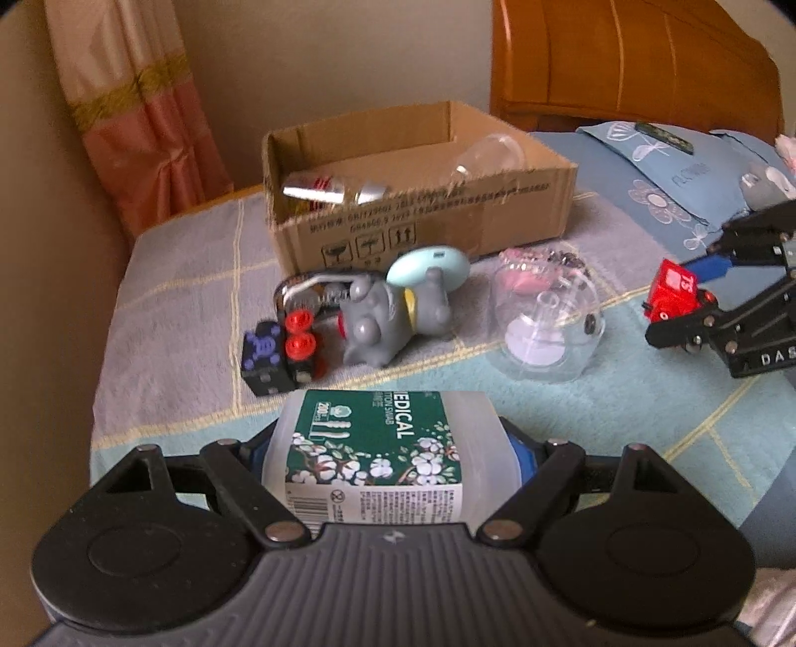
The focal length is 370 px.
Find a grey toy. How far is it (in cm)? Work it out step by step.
Location: (382, 315)
Edge pixels: (342, 325), (450, 312)
Apparent size = √((450 − 342)² + (325 − 312)²) = 109 px
Real size ≈ 6.7 cm
Distance = focal length × real size ÷ apparent size = 370 × 6.7 ÷ 109 = 22.7 cm
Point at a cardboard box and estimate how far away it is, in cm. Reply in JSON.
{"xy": [404, 149], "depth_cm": 44.1}
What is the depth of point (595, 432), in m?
0.194
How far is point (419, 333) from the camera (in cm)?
25.2
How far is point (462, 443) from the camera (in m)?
0.115
